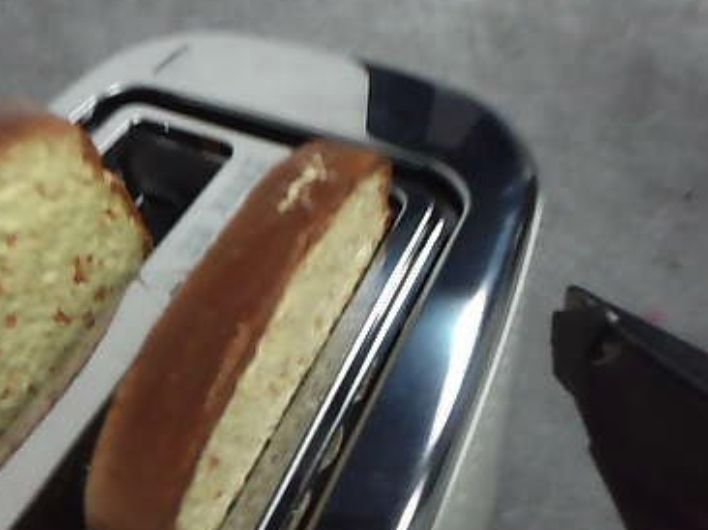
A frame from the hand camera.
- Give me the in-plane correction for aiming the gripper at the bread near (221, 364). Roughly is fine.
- Left: 1 cm, then down: 2 cm.
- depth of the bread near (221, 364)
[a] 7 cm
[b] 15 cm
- b
